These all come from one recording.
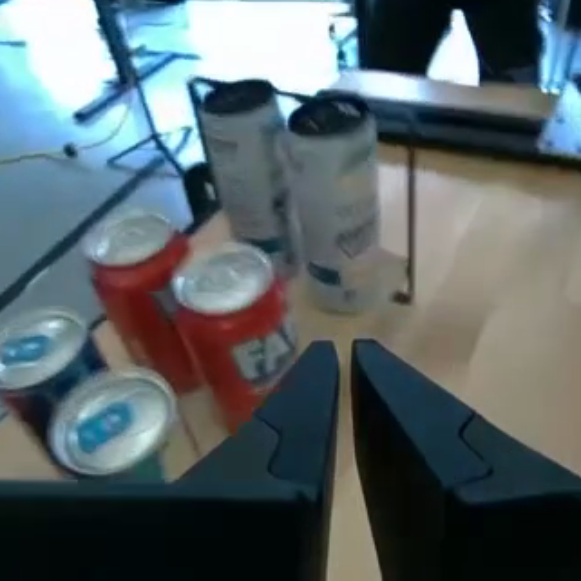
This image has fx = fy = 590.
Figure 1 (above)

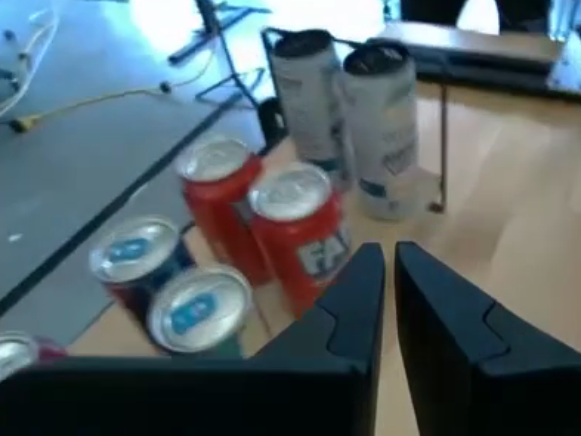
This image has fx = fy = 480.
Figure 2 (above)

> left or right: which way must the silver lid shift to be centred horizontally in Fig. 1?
right
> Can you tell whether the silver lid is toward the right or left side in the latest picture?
left
